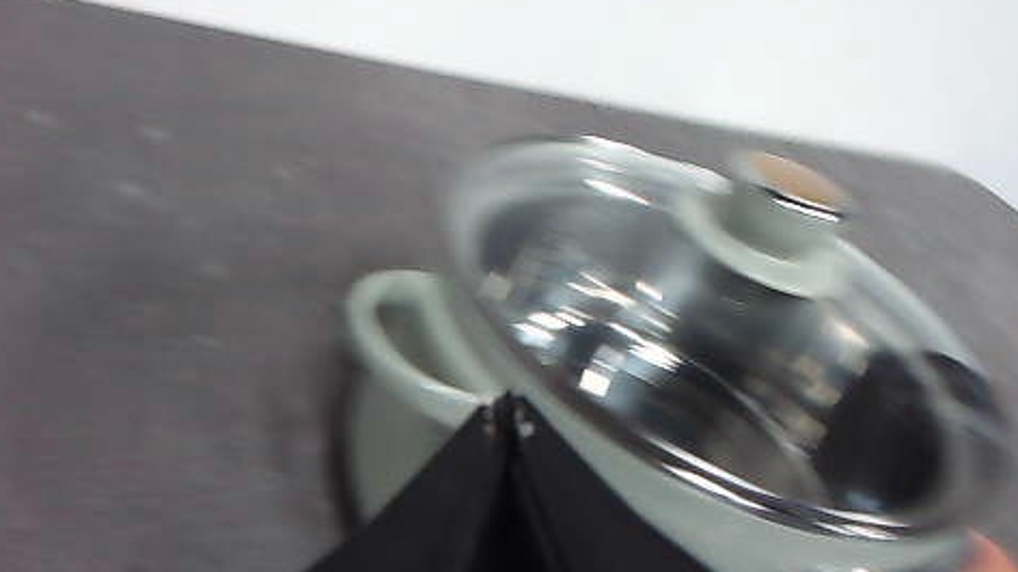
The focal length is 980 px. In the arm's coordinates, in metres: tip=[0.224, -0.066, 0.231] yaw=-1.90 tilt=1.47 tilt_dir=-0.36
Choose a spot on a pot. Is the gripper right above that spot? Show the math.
Pot: pixel (428, 363)
Going straight down, the gripper lands: below the image
Offset right in the image ≈ 0.009 m
Offset up in the image ≈ 0.174 m
Image right, in the arm's axes = (cos(yaw), sin(yaw)) = (cos(-1.90), sin(-1.90)) = (-0.323, -0.946)
Image up, in the arm's axes = (-sin(yaw), cos(yaw)) = (0.946, -0.323)
Move = offset right × image right + offset up × image up = 0.009 × (-0.323, -0.946) + 0.174 × (0.946, -0.323) = (0.162, -0.065) m
Goal = tip + move = (0.224, -0.066) + (0.162, -0.065) = (0.386, -0.131) m
Distance to move = √(0.162² + (-0.065)²) = 0.175 m
Lined up (within 0.02 m)? 0.175 ≥ 0.02, so no
